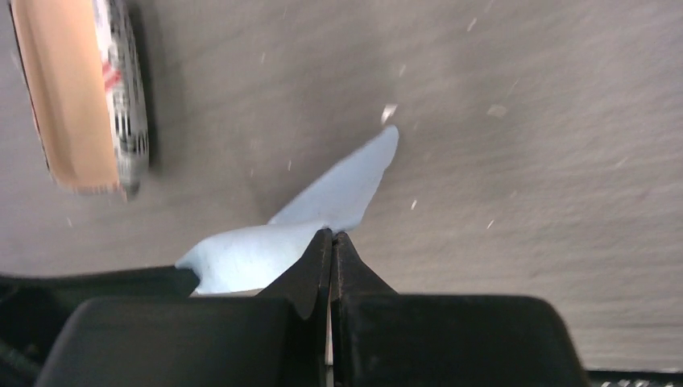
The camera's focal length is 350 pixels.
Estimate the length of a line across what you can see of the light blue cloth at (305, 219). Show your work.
Physical size ≈ 13.6 cm
Opposite edges: (199, 284), (383, 172)
Size in the image = √((383 − 199)² + (284 − 172)²) = 215 px
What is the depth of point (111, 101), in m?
0.239
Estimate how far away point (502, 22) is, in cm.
19.0
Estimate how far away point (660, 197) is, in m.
0.186
